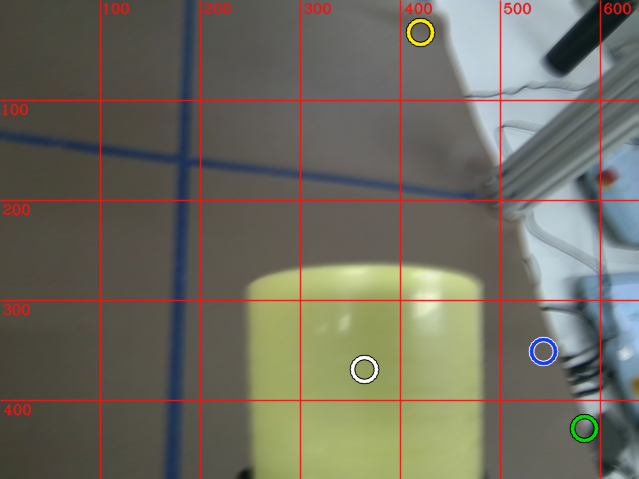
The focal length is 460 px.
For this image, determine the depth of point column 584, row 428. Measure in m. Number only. 0.459
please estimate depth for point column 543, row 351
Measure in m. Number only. 0.487
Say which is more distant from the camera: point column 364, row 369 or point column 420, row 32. point column 420, row 32
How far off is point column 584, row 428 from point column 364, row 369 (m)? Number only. 0.477
